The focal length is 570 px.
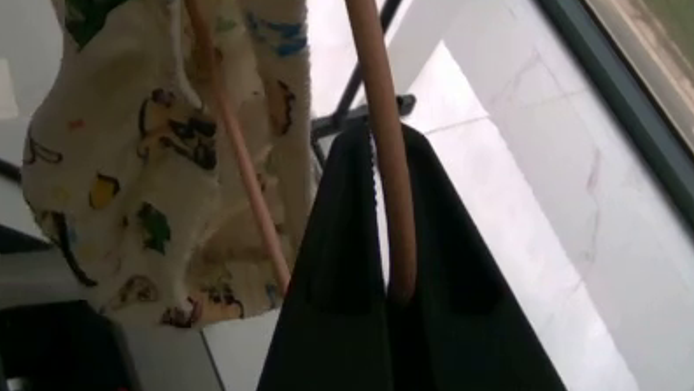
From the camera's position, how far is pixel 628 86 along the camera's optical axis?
55.20 inches

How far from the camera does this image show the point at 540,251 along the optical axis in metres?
1.237

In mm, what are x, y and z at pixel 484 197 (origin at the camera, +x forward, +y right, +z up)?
(1256, 302, -2)

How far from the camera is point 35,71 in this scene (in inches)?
41.76

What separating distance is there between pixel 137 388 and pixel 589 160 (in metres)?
1.106

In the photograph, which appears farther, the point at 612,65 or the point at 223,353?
the point at 612,65

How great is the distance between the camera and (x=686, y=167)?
1344mm

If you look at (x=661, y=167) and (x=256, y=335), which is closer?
(x=256, y=335)

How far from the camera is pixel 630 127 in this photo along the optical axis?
1402mm

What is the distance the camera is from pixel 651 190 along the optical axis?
53.53 inches

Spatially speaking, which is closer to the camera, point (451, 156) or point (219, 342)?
point (219, 342)

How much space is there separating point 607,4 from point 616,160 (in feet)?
1.351

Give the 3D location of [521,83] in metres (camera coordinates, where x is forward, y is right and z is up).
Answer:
(1.398, 0.433, 0.279)

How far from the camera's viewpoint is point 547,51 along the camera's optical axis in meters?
1.456

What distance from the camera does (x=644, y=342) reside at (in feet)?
3.973

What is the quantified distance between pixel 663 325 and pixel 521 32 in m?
0.766

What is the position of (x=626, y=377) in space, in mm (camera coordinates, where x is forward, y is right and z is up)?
(1172, 560, -364)

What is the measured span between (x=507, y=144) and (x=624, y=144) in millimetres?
316

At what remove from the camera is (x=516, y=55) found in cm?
143.0

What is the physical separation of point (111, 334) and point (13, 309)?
4.86 inches

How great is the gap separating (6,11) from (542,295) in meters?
1.241
